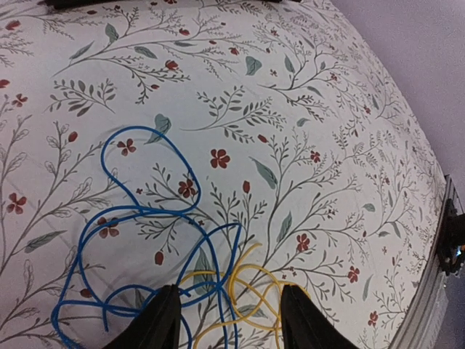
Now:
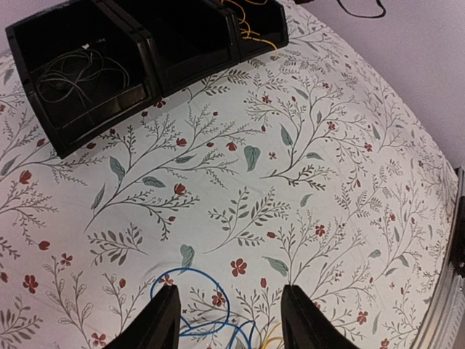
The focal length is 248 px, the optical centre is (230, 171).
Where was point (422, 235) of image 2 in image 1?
[413, 213]
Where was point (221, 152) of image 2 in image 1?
[223, 51]
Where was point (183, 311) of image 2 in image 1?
[137, 190]
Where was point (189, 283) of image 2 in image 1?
[155, 157]
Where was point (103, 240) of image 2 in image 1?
[70, 88]
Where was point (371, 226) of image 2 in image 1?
[367, 178]
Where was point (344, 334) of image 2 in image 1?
[333, 288]
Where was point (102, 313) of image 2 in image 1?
[34, 169]
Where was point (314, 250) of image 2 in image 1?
[308, 174]
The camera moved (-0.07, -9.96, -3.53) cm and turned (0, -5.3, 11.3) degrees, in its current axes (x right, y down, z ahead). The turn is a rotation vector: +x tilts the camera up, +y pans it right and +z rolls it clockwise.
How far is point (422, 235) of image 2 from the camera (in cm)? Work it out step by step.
Match in image 1: (413, 213)
Lens distortion: too large to triangulate
Depth by eye ≈ 31.2 cm
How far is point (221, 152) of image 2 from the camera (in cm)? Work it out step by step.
Match in image 1: (223, 51)
Lens distortion: too large to triangulate
Depth by eye ≈ 26.9 cm
